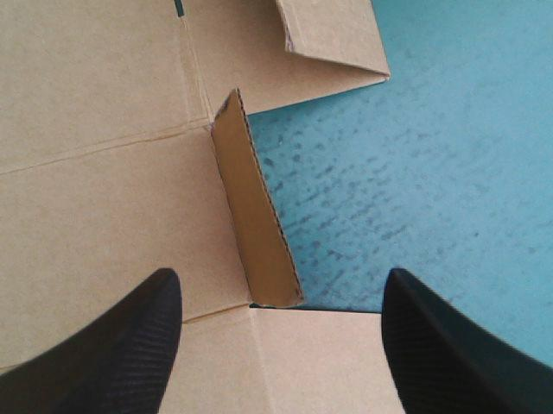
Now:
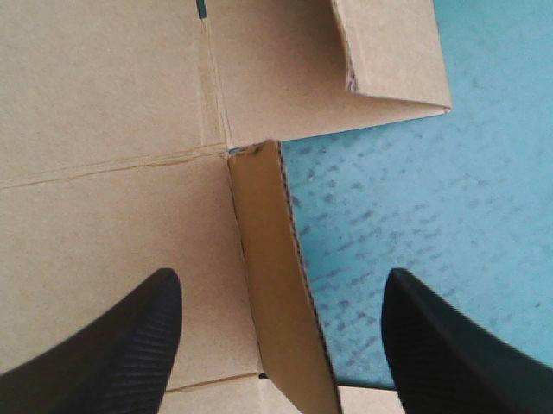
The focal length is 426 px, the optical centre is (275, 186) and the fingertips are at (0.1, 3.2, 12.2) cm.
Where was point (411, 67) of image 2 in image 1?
[345, 38]
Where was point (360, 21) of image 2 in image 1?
[295, 0]
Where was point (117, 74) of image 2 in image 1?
[115, 67]
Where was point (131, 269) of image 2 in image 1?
[138, 226]
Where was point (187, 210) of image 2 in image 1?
[181, 174]
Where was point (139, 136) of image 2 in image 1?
[137, 117]
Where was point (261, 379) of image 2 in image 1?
[251, 309]
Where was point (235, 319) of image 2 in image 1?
[226, 261]
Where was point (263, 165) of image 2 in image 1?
[231, 116]
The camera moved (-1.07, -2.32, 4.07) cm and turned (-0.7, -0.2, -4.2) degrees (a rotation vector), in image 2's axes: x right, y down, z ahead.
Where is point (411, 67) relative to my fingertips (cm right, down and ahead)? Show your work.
In image 1: (345, 38)
Lens distortion: small
With the camera's turn undone = (345, 38) rotated by (0.7, 0.2, 4.2) degrees = (358, 38)
Disparity in x = 358 − 411 = -53 px
Pixels from centre = 358 − 275 = 83 px
Depth = (focal length × move right − pixels from centre × move ahead) / disparity = (426 × (-1.07) − 83 × 4.07) / (-53) = (-455.82 − 337.81) / (-53) = -793.63 / (-53) = 15.0 cm
Right of the camera = (x − centre x) × depth / focal length = (411 − 275) × 15.0 / 426 = 4.8 cm
Down from the camera = (y − centre y) × depth / focal length = (67 − 186) × 15.0 / 426 = -4.2 cm
Offset = (right, down, depth) − fingertips = (4.8, -4.2, 15.0) − (0.1, 3.2, 12.2) = (4.7, -7.4, 2.8) cm
Between the fingers? no
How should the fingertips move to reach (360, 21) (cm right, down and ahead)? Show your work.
In image 1: (295, 0)
Lens distortion: small
With the camera's turn undone = (295, 0) rotated by (0.7, 0.2, 4.2) degrees = (310, -4)
Disparity in x = 310 − 360 = -50 px
Pixels from centre = 310 − 275 = 35 px
Depth = (focal length × move right − pixels from centre × move ahead) / disparity = (426 × (-1.07) − 35 × 4.07) / (-50) = (-455.82 − 142.45) / (-50) = -598.27 / (-50) = 12.0 cm
Right of the camera = (x − centre x) × depth / focal length = (360 − 275) × 12.0 / 426 = 2.4 cm
Down from the camera = (y − centre y) × depth / focal length = (21 − 186) × 12.0 / 426 = -4.6 cm
Offset = (right, down, depth) − fingertips = (2.4, -4.6, 12.0) − (0.1, 3.2, 12.2) = (2.3, -7.8, -0.2) cm
Between the fingers? no
